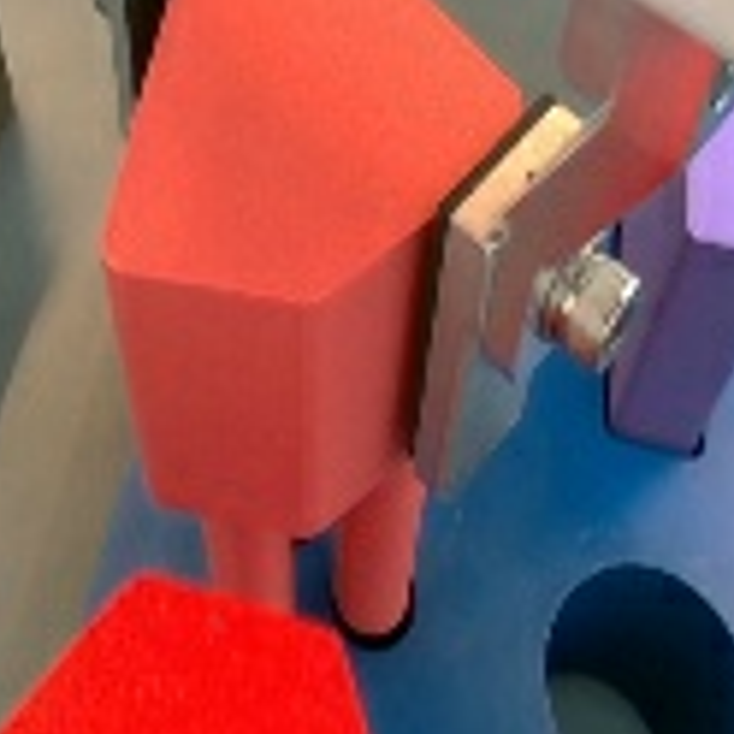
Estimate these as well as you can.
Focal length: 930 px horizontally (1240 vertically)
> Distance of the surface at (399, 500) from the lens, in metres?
0.166 m
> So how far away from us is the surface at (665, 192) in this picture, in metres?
0.206 m
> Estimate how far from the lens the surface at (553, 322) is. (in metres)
0.117 m
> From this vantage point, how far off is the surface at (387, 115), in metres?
0.126 m
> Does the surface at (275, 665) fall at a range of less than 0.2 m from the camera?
Yes
